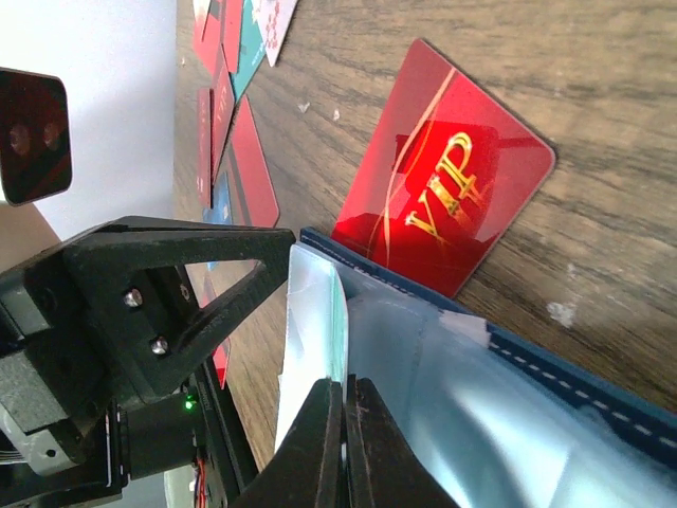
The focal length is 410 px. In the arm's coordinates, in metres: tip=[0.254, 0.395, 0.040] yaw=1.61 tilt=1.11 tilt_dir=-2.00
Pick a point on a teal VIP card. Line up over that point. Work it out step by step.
Teal VIP card: pixel (252, 50)
Spot straight below the gripper: (399, 391)
Gap right in the picture ≈ -0.132 m
Gap up in the picture ≈ 0.140 m
Picture right, in the arm's axes = (cos(yaw), sin(yaw)) = (cos(1.61), sin(1.61)) = (-0.039, 0.999)
Picture up, in the arm's axes = (-sin(yaw), cos(yaw)) = (-0.999, -0.039)
Move = gap right × picture right + gap up × picture up = -0.132 × (-0.039, 0.999) + 0.140 × (-0.999, -0.039) = (-0.135, -0.137) m
Target = tip + move = (0.254, 0.395) + (-0.135, -0.137) = (0.119, 0.258) m
Distance to move = √((-0.135)² + (-0.137)²) = 0.192 m
Lined up before the move (within 0.02 m)? 0.192 ≥ 0.02, so no
